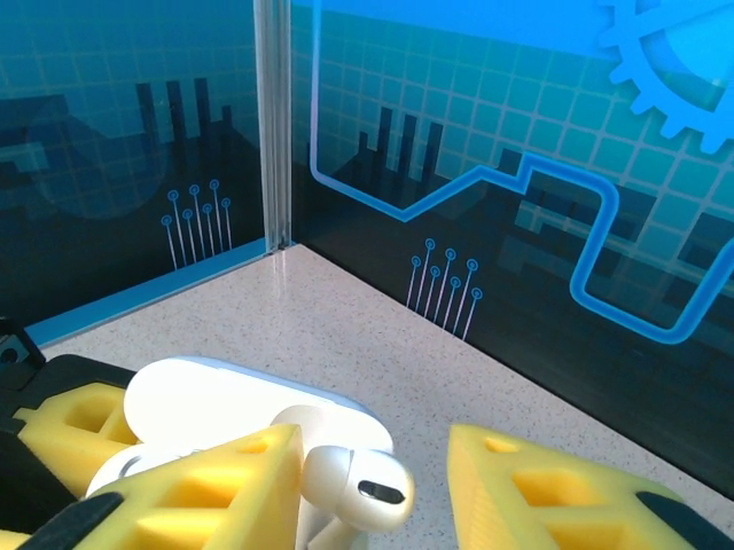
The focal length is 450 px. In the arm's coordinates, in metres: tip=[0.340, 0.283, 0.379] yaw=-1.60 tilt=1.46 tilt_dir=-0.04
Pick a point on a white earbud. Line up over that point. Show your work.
White earbud: pixel (362, 486)
Going straight down, the gripper lands at: (373, 457)
Offset right in the picture: about -0.003 m
Offset up in the picture: about -0.006 m
Picture right, in the arm's axes = (cos(yaw), sin(yaw)) = (cos(-1.60), sin(-1.60)) = (-0.029, -1.000)
Picture up, in the arm's axes = (-sin(yaw), cos(yaw)) = (1.000, -0.029)
Move = offset right * picture right + offset up * picture up = -0.003 * (-0.029, -1.000) + (-0.006) * (1.000, -0.029) = (-0.006, 0.003) m
Target = tip + move = (0.340, 0.283) + (-0.006, 0.003) = (0.334, 0.286) m
Length of the move = sqrt((-0.006)^2 + 0.003^2) = 0.007 m
Lined up before moving (within 0.02 m)? 0.007 < 0.02, so yes
